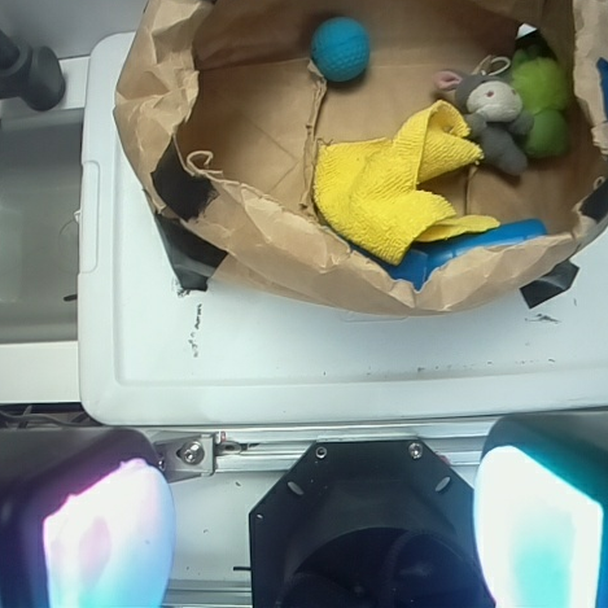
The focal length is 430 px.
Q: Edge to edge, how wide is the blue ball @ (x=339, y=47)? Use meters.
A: 0.039 m
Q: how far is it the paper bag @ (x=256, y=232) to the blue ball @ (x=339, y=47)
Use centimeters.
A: It comes to 17.2 cm.
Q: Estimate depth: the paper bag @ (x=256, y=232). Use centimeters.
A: The camera is 17.2 cm from the paper bag @ (x=256, y=232).
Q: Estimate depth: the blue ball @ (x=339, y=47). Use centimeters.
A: 26.8 cm from the camera.
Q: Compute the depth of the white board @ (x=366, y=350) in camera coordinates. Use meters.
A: Close to 0.282 m.
